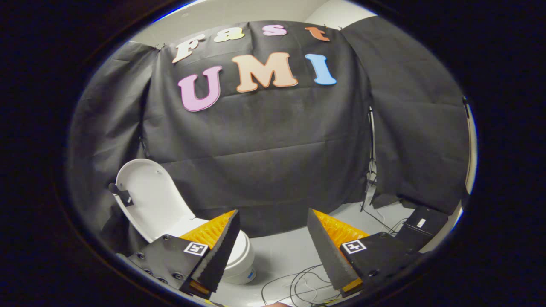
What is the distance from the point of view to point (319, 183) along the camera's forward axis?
31.82 inches

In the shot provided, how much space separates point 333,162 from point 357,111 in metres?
0.420

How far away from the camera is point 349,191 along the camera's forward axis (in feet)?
2.944

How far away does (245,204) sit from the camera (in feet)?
2.556

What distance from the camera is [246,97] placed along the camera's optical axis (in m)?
0.657

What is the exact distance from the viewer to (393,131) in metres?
0.657

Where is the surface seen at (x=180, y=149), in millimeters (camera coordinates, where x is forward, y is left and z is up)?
(692, 577, 65)

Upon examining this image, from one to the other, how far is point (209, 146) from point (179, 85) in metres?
0.522

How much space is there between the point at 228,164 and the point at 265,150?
215 mm

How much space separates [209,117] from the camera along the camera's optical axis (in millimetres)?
666

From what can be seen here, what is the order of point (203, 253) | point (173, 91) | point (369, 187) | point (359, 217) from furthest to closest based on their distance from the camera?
point (369, 187), point (359, 217), point (173, 91), point (203, 253)

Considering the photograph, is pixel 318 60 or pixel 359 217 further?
pixel 359 217

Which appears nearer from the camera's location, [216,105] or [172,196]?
[172,196]

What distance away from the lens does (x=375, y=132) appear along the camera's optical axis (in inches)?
31.01

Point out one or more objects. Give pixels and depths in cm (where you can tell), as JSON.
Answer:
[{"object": "black box", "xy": [420, 226]}, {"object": "black cloth wall", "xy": [264, 162], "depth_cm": 73.6}, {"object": "floor", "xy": [281, 251], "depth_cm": 63.8}]

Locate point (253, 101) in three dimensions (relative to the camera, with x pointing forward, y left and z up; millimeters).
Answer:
(667, 123, 347)

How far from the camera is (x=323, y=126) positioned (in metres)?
0.724

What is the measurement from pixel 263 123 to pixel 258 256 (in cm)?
85.2
